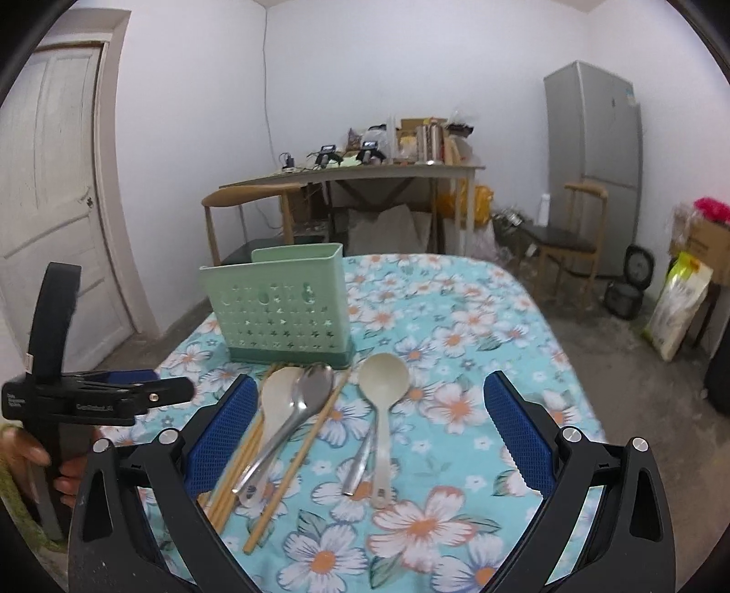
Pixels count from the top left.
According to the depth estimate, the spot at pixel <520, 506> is 0.153 m from the camera.
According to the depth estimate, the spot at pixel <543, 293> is 1.502 m from the camera.
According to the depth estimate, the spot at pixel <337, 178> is 1.088 m from the camera.
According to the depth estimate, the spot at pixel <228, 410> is 0.079 m from the camera.
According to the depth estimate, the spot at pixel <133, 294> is 1.224 m from the camera.
